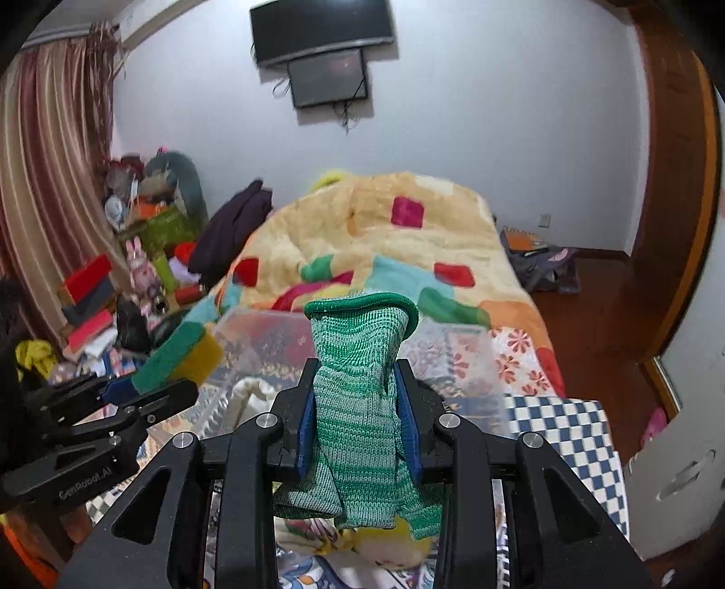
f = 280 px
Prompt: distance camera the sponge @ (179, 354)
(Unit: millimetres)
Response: The camera is 144 mm from the sponge @ (179, 354).

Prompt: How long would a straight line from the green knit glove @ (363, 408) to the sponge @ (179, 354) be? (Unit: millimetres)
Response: 121 mm or so.

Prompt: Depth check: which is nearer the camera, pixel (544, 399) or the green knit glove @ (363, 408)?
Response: It looks like the green knit glove @ (363, 408) is nearer.

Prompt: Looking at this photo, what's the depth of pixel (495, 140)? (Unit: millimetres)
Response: The depth is 1182 mm.

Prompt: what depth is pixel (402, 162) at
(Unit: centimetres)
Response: The camera is 135.8 cm from pixel (402, 162).

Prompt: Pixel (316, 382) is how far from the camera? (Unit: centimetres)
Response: The depth is 9.9 cm.

